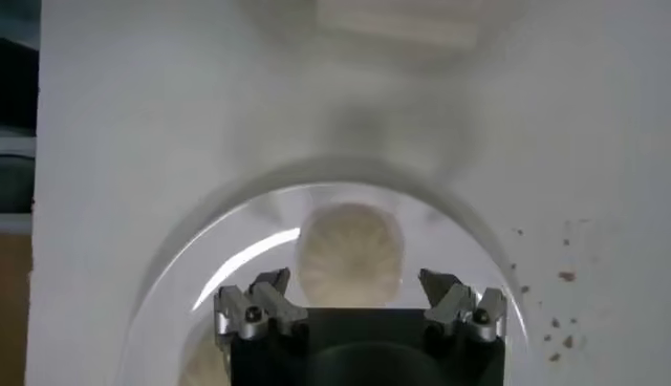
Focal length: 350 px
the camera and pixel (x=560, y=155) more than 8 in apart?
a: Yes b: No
a
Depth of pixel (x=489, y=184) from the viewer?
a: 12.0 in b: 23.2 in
a
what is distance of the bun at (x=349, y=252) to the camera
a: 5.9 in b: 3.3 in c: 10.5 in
c
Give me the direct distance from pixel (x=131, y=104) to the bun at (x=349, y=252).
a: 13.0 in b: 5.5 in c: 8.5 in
c
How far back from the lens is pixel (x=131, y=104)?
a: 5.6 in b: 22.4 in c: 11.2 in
c
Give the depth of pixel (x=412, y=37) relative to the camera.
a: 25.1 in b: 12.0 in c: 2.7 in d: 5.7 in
b
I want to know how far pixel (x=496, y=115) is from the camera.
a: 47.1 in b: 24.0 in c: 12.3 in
c
